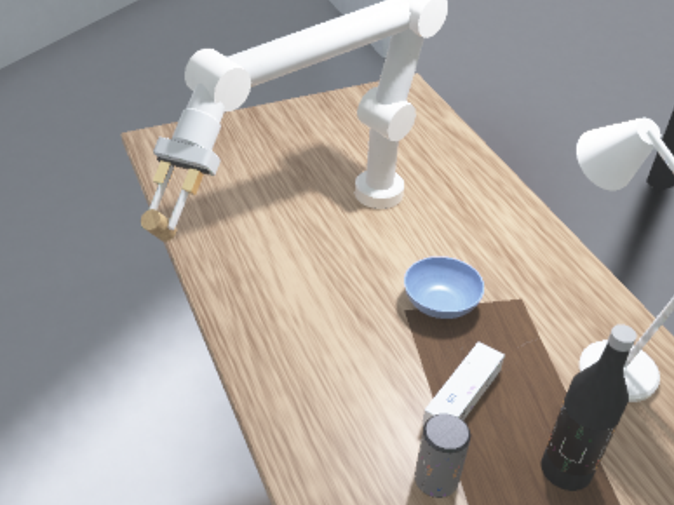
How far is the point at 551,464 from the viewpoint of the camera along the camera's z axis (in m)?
1.185

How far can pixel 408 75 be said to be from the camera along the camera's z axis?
1514mm

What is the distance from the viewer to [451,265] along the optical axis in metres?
1.498

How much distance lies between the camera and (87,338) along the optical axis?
2.543m

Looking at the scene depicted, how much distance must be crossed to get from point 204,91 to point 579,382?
0.731 metres

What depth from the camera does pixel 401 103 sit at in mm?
1537

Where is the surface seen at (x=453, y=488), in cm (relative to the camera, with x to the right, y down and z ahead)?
(16.9, 34.2, 116.6)

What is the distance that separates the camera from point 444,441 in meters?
1.103

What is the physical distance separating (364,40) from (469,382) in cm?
61.2

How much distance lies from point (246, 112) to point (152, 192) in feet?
1.188

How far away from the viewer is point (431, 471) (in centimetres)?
113.3

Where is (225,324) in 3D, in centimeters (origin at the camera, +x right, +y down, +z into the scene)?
(-19.7, 12.7, 141.4)

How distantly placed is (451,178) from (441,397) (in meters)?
0.637

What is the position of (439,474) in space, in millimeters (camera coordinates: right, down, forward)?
(144, 312, 1131)

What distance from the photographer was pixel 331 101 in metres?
1.977

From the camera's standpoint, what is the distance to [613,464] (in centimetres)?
123.3
